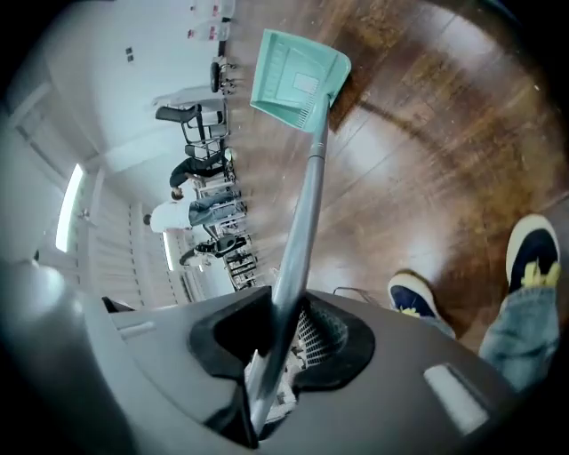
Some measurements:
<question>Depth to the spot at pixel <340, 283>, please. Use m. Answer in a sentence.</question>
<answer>In this image, the depth of the spot at pixel <340, 283> is roughly 0.486 meters.</answer>
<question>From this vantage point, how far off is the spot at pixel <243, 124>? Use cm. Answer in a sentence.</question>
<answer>The spot at pixel <243, 124> is at a depth of 104.9 centimeters.</answer>
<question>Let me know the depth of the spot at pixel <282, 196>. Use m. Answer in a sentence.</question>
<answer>In camera coordinates, the spot at pixel <282, 196> has a depth of 0.777 meters.</answer>
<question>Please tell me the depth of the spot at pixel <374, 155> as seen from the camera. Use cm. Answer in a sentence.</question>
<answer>Looking through the camera, the spot at pixel <374, 155> is about 26.0 centimeters away.</answer>
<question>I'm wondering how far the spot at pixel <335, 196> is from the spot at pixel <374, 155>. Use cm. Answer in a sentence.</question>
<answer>A straight line from the spot at pixel <374, 155> to the spot at pixel <335, 196> would be 17.7 centimeters long.</answer>
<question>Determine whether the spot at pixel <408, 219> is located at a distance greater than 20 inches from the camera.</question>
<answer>no</answer>
